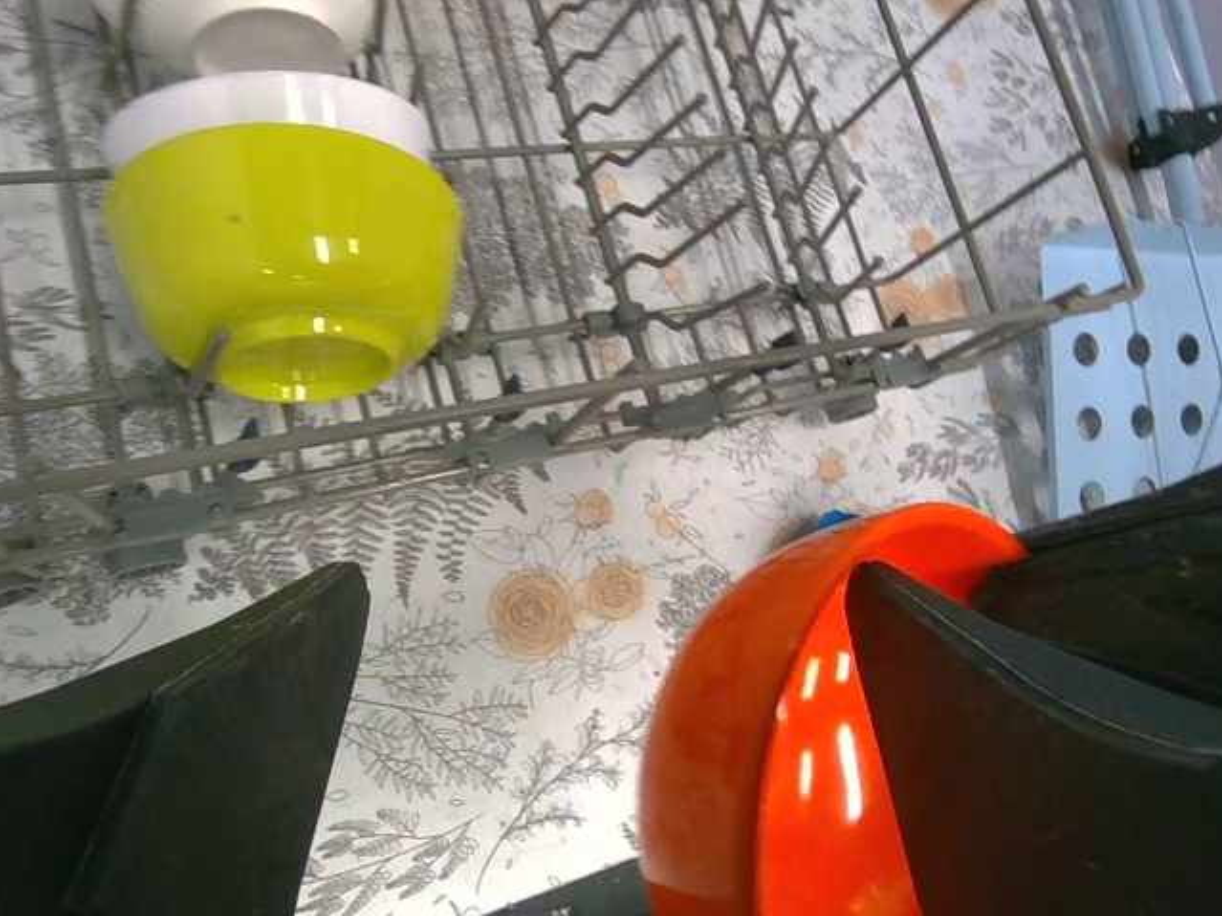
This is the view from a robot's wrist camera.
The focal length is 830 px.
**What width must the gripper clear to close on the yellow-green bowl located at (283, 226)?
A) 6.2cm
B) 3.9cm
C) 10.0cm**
C

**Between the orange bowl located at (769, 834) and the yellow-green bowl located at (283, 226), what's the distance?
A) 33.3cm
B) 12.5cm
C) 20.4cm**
C

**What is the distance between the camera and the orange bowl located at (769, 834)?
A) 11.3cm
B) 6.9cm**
A

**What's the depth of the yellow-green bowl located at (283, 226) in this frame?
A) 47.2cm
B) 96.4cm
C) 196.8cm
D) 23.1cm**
D

